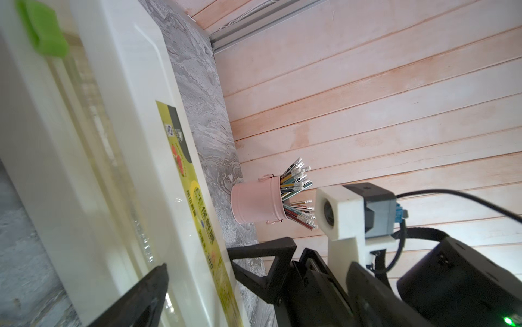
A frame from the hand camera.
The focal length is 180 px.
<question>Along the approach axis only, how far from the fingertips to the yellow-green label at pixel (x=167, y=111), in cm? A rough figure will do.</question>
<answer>7 cm</answer>
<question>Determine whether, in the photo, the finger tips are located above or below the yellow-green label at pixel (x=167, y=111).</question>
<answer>below</answer>
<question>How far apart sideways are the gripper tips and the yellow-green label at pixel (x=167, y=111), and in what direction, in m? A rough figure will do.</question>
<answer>left 0.06 m</answer>
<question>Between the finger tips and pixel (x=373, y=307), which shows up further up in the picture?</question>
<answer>the finger tips</answer>
